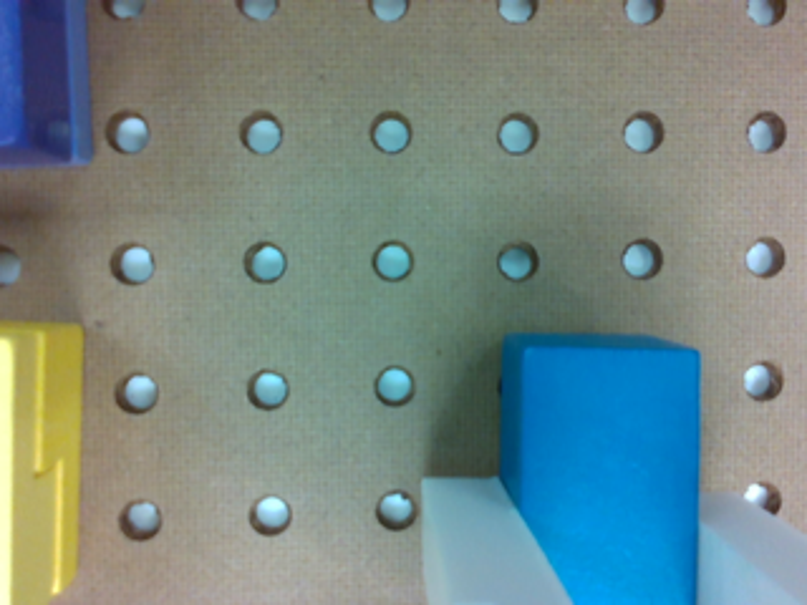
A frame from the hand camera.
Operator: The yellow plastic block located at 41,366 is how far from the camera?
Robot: That's 132 mm.
